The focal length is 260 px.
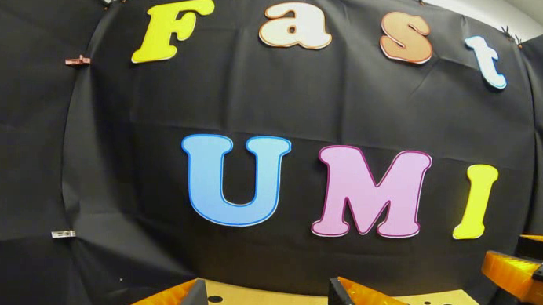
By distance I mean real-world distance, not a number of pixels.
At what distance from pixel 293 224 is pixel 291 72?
1.836ft

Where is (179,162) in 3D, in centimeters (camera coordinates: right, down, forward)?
(-31.4, 3.7, 81.5)

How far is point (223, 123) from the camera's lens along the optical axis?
2.618ft

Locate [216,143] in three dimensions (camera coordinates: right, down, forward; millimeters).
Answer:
(-177, -35, 789)

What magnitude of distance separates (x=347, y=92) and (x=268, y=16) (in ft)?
1.48

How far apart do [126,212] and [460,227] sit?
50.17 inches

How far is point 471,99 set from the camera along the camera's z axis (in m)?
0.69

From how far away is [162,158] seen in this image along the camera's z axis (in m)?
0.82

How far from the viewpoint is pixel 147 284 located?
2.803 ft

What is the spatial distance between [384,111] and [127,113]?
91.1 centimetres

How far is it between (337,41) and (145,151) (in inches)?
32.00

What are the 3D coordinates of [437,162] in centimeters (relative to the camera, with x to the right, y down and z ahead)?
(54.5, 2.9, 69.6)

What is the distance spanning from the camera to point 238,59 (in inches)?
31.82

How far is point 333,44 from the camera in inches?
30.43

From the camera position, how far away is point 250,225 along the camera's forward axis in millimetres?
787

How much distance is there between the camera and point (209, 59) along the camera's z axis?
82.1 centimetres

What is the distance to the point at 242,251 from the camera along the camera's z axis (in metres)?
0.81

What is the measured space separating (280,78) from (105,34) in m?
0.81
